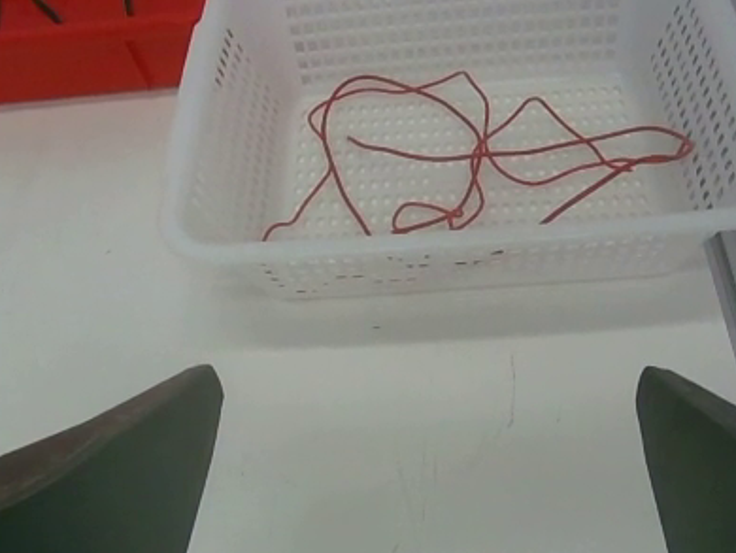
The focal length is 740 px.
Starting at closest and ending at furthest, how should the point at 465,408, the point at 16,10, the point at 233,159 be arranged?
the point at 465,408 < the point at 233,159 < the point at 16,10

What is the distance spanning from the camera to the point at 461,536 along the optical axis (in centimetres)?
39.8

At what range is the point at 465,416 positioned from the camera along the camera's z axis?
0.436 meters

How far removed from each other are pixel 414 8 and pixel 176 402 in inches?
19.48

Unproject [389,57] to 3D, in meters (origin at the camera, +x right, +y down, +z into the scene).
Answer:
(0.018, -0.173, 0.586)

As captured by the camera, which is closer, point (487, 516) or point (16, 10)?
point (487, 516)

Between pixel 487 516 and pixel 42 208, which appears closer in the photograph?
pixel 487 516

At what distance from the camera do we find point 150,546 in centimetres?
11.1

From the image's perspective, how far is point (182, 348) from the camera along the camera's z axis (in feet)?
1.618

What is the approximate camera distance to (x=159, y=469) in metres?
0.115

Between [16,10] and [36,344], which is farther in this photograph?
[16,10]

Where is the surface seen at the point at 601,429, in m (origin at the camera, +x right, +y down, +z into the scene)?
(0.136, 0.089, 0.419)

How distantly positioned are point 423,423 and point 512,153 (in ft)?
0.704

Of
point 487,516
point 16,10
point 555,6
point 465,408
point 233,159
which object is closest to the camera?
point 487,516

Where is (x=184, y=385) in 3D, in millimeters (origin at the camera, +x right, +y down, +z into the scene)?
(-31, 19, 127)

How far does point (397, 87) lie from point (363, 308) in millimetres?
203

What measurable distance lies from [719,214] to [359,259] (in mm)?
193

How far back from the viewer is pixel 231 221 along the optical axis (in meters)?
0.485

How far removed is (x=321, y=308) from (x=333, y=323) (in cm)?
1.4

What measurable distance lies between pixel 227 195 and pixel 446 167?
0.161 meters

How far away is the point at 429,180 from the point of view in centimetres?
53.6

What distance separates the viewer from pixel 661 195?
492 millimetres

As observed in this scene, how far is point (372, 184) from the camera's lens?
0.541m
